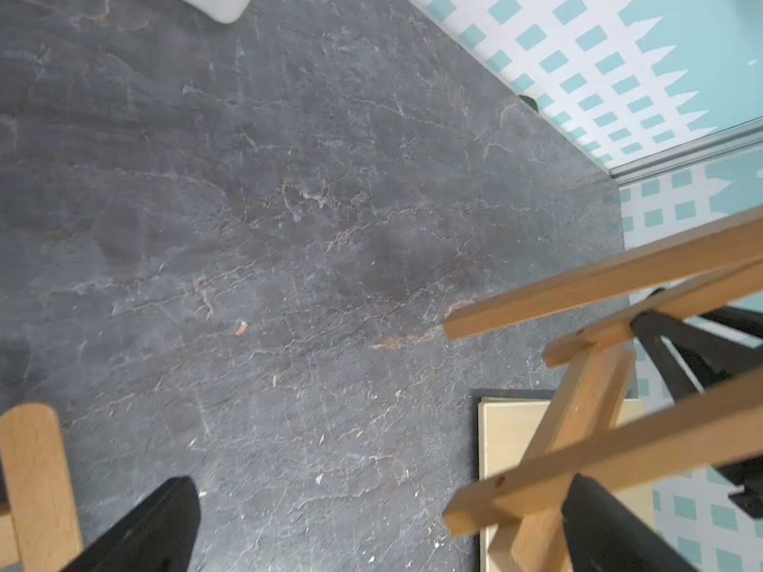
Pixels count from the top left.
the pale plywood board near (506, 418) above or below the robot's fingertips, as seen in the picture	above
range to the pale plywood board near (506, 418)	15 inches
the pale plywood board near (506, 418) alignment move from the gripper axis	right: 5 inches; down: 8 inches
